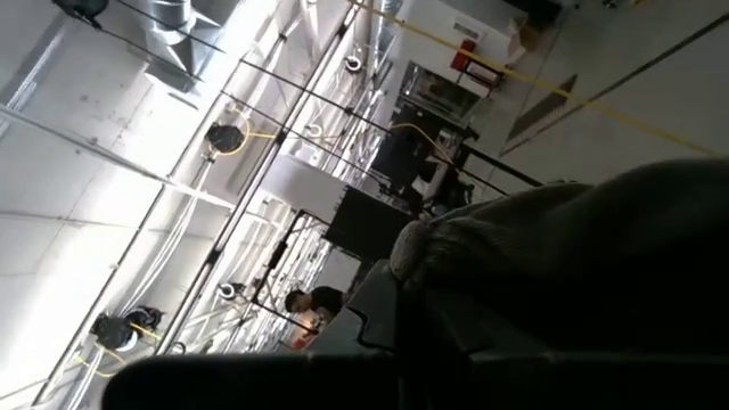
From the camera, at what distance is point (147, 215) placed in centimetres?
328.1

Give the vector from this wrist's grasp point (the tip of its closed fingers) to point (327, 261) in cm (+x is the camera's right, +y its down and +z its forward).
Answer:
(-47.0, 58.5, 414.1)

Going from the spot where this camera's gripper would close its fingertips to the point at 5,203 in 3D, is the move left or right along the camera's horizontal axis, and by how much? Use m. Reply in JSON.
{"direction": "left", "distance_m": 2.140}

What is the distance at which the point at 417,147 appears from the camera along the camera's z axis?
9.467 feet

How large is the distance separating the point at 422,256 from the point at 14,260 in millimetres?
3264

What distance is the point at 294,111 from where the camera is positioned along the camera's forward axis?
414.8 cm

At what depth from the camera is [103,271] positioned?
320.7cm

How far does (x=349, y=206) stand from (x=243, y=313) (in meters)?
2.09

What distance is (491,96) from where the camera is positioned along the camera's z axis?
5.94 metres

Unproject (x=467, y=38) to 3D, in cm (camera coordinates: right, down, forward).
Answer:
(142.8, -243.6, 523.3)

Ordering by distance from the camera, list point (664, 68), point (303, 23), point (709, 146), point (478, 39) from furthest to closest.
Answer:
point (478, 39) > point (303, 23) > point (664, 68) > point (709, 146)

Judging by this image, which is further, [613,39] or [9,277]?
[613,39]

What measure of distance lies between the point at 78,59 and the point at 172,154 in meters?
1.21

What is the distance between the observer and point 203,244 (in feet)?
13.13

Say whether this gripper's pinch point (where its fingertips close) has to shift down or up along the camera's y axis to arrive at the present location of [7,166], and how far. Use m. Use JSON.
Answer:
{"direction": "up", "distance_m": 0.257}

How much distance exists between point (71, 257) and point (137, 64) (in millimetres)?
1563

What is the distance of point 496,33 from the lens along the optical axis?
5132mm

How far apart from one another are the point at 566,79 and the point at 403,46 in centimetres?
226.8

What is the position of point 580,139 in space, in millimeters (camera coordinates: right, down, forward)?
(1862, -607, 3203)

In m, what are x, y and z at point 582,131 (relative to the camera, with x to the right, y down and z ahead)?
(1.908, -0.686, 3.246)

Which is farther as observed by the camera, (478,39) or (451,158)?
(478,39)

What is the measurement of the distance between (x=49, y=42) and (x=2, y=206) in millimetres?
1008

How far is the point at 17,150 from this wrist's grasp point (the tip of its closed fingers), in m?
2.83

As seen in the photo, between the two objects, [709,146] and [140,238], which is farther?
[140,238]

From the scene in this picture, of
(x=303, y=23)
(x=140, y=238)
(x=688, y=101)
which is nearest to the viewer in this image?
(x=688, y=101)

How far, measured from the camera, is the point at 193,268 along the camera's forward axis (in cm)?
397.8

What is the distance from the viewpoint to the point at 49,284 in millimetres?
2725
